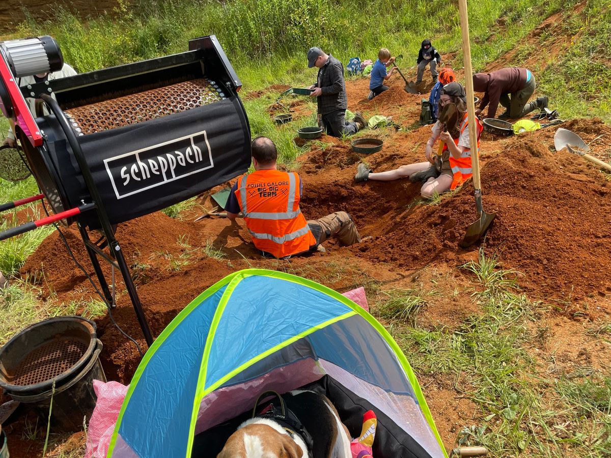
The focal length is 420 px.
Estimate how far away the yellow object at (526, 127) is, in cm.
572.3
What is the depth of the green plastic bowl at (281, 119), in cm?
828.1
